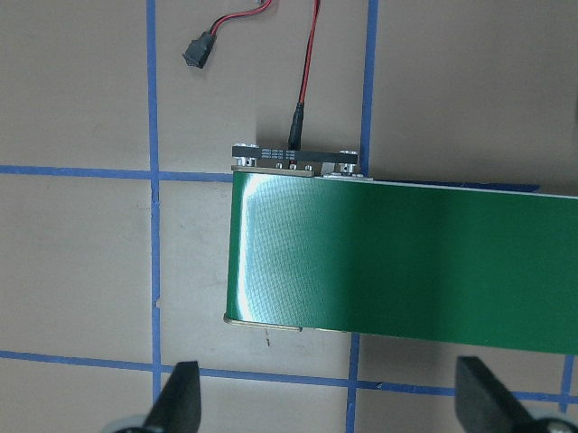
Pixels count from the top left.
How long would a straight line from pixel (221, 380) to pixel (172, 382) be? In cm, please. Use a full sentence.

The real-world distance between pixel (221, 380) and pixel (172, 382) is approximately 40.9 centimetres.

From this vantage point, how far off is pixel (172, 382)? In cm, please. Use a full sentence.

From where the picture was taken, pixel (172, 382) is about 12.9 centimetres away.

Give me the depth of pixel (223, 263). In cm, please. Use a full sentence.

Measured from the camera, pixel (223, 263) is 48.6 centimetres away.

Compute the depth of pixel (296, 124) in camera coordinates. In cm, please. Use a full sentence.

In camera coordinates, pixel (296, 124) has a depth of 44.9 centimetres.

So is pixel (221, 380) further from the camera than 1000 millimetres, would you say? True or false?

false

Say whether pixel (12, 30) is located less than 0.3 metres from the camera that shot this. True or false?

false

